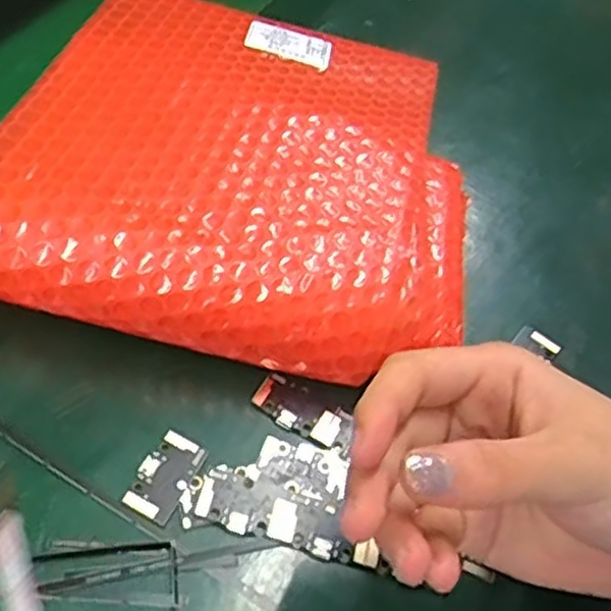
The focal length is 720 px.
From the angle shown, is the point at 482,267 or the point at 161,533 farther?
the point at 482,267

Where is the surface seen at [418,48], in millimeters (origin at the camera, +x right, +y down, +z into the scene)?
(85, -194, 529)

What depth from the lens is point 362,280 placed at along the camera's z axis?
0.329m

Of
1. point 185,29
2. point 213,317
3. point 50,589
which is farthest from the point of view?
point 185,29

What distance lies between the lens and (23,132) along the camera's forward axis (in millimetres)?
281

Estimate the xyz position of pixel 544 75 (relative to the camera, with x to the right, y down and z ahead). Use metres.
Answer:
(0.174, -0.168, 0.515)

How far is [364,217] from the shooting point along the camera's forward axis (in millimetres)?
347

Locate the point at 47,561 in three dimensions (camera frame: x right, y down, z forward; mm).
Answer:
(-101, 99, 285)

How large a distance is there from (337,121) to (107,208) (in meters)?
0.141

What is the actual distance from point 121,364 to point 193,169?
101mm

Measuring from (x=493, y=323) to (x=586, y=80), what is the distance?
0.773 feet

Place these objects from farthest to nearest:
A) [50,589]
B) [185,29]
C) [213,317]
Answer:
1. [185,29]
2. [213,317]
3. [50,589]

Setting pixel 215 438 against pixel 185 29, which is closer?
pixel 215 438

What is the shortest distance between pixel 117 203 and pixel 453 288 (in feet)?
0.548

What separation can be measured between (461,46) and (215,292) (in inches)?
12.74

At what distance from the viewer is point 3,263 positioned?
297 millimetres

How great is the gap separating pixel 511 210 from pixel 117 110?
242mm

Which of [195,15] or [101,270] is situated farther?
[195,15]

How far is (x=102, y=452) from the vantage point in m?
0.316

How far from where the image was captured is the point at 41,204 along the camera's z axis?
0.306m

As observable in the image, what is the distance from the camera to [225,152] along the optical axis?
1.173 ft

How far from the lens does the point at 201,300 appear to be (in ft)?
1.019

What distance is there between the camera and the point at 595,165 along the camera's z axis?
0.466 m
